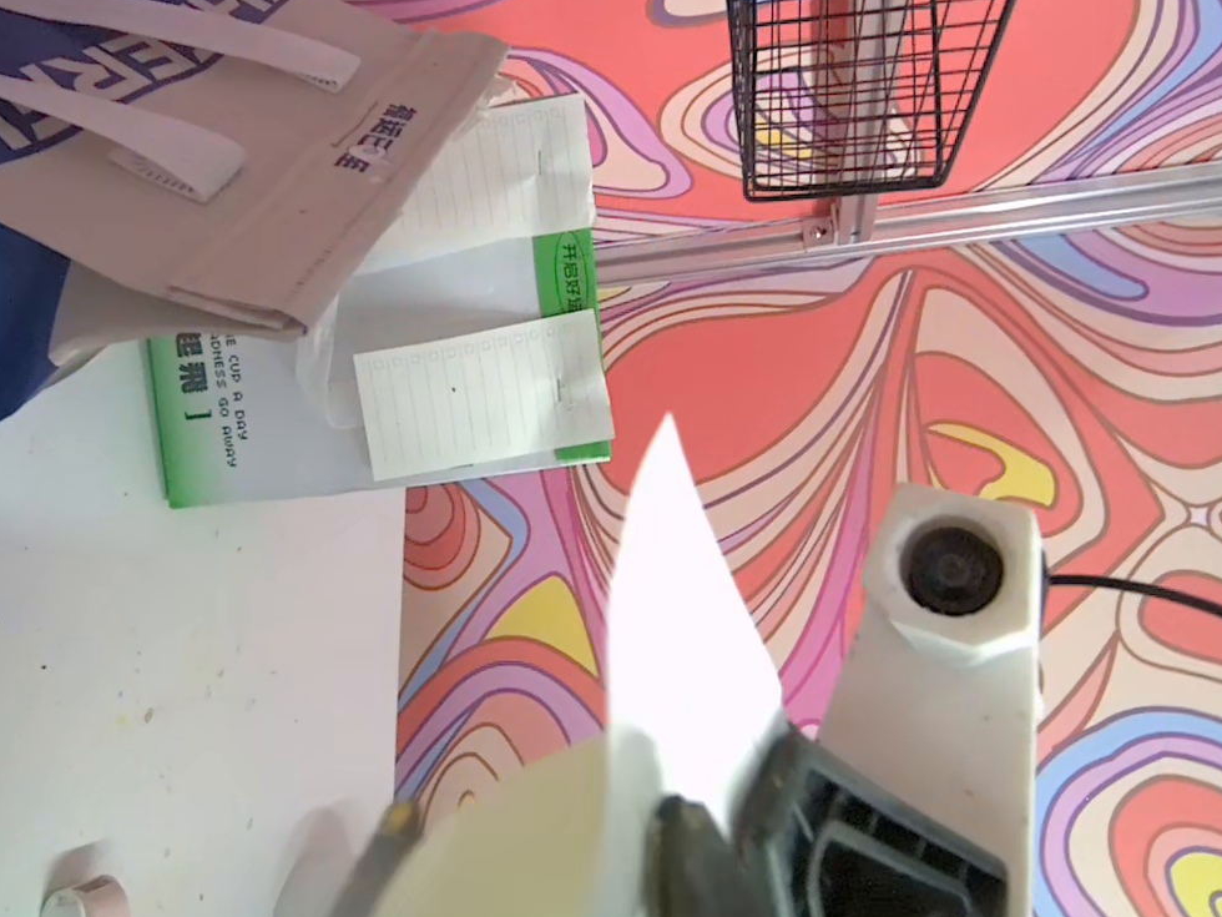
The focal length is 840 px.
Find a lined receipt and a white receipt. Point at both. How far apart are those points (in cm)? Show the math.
Lined receipt: pixel (488, 397), depth ≈ 47.4 cm
White receipt: pixel (504, 184), depth ≈ 47.6 cm
Gap across the image ≈ 11.4 cm
Depth gap = 47.6 − 47.4 = 0.2 cm
Total distance = √(gap across the image² + depth gap²) = √(11.4² + 0.2²) = 11.4 cm
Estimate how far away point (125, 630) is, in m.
0.473
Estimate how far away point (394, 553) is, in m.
0.791
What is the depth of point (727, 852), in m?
0.083
